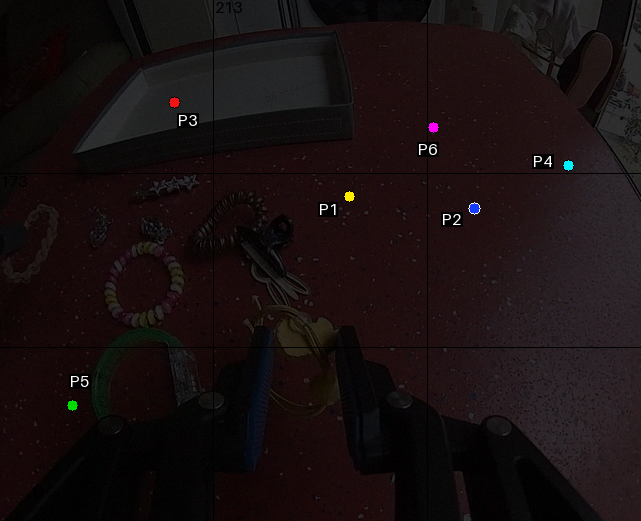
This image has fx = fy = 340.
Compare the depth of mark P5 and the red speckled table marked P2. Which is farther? The red speckled table marked P2 is the more distant one.
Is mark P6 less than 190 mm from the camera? nope
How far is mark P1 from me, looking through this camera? 245 mm or so.
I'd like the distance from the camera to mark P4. That's 250 mm.
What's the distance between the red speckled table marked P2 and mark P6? It comes to 105 mm.
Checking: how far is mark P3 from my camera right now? Close to 358 mm.
